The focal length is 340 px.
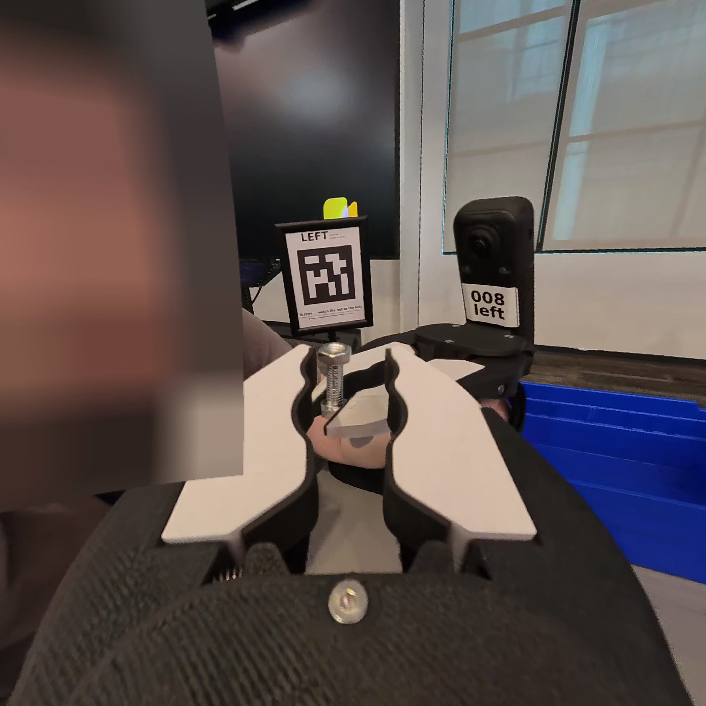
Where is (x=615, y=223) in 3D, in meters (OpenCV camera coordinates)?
(1.781, -0.867, 2.321)

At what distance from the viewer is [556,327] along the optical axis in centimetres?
262.4

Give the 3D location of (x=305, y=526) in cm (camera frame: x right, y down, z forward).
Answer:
(-1.1, 3.9, 7.4)

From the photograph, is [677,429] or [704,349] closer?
[677,429]

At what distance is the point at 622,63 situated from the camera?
2.070 m

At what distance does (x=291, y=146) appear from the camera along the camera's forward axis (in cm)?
149.0

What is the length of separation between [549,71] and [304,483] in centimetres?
307.6

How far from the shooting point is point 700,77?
1.957m

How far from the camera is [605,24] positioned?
6.730 ft

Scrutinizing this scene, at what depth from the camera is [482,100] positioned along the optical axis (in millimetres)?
2418

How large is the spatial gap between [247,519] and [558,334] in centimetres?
304.0

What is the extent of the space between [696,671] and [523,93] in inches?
117.12

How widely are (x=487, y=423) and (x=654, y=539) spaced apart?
37.9 centimetres

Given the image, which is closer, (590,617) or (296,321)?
(590,617)

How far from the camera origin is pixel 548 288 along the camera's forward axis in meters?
2.563

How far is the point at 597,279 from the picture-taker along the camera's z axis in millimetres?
2410

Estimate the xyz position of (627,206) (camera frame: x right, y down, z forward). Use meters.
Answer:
(1.813, -0.958, 2.268)

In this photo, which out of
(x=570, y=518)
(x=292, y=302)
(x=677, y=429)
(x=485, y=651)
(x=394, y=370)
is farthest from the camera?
(x=292, y=302)

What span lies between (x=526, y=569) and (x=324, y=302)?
0.952 metres

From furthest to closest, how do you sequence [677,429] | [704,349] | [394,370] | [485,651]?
[704,349] → [677,429] → [394,370] → [485,651]

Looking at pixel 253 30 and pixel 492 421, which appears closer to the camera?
pixel 492 421

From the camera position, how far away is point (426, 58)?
2.410 metres

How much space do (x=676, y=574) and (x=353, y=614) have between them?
460 millimetres
